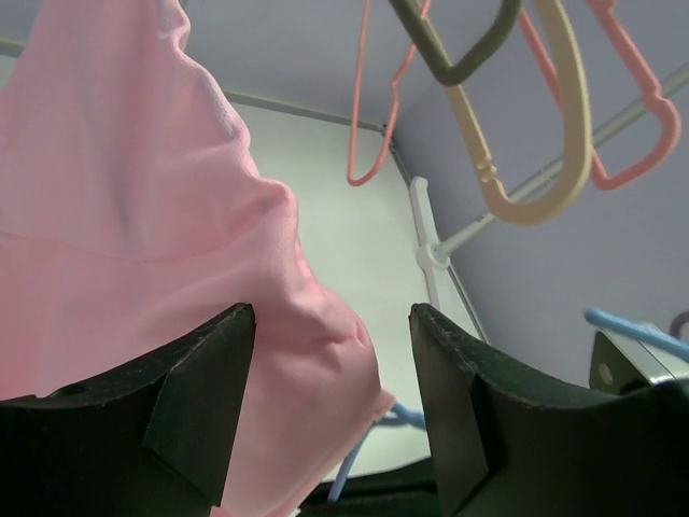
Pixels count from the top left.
range to the spot at pixel [313, 388]:
14.4 centimetres
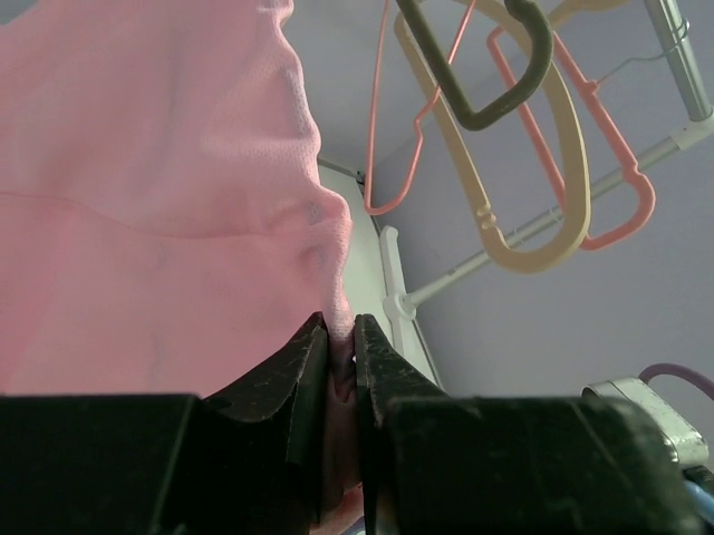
range to the spot at pixel [562, 392]:
70.5 centimetres
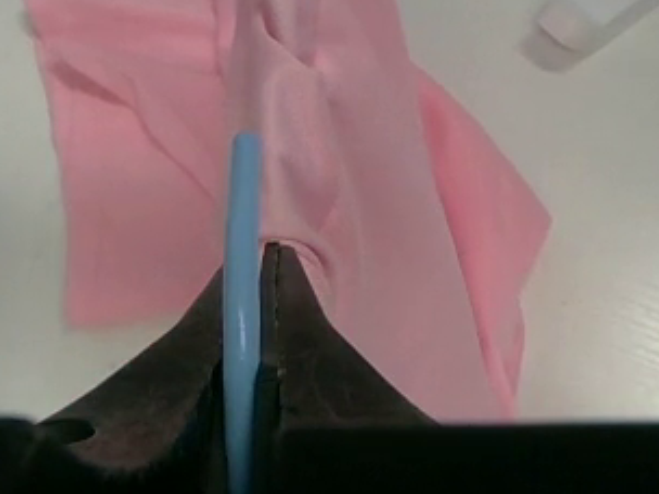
range to the spot at pixel [198, 371]:
9.4 centimetres
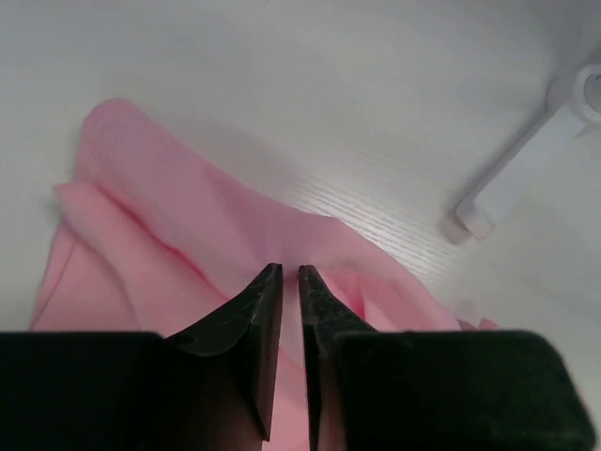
range to the spot at pixel [424, 56]:
32.3 centimetres
